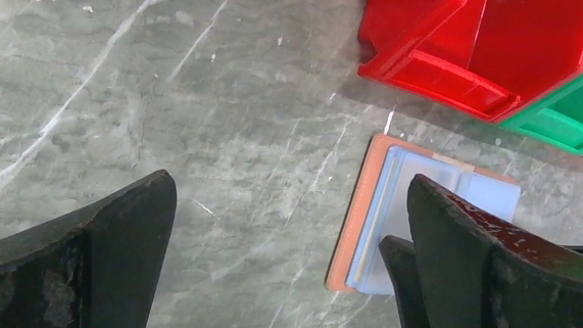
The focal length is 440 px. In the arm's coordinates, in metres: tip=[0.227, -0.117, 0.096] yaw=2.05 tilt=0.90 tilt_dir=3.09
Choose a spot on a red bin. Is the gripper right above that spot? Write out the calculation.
Red bin: at (478, 31)
Where the gripper would land: (200, 139)
Gap right in the picture ≈ 0.203 m
Gap up in the picture ≈ 0.063 m
Picture right, in the arm's axes = (cos(yaw), sin(yaw)) = (cos(2.05), sin(2.05)) = (-0.461, 0.887)
Picture up, in the arm's axes = (-sin(yaw), cos(yaw)) = (-0.887, -0.461)
Move = gap right * picture right + gap up * picture up = 0.203 * (-0.461, 0.887) + 0.063 * (-0.887, -0.461) = (-0.149, 0.151) m
Goal = tip + move = (0.227, -0.117) + (-0.149, 0.151) = (0.078, 0.034) m
Distance to move = sqrt((-0.149)^2 + 0.151^2) = 0.212 m
Lined up (within 0.02 m)? 0.212 >= 0.02, so no
